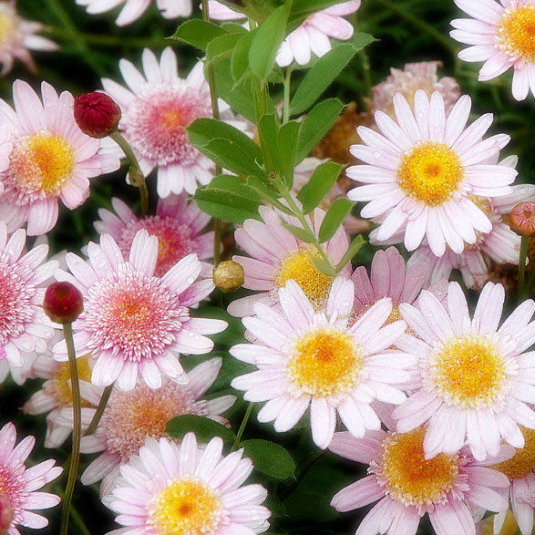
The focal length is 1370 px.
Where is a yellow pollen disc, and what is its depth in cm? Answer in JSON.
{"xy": [415, 469], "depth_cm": 37.0}
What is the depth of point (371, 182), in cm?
38.2
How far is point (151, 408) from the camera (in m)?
0.401
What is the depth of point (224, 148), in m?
0.367
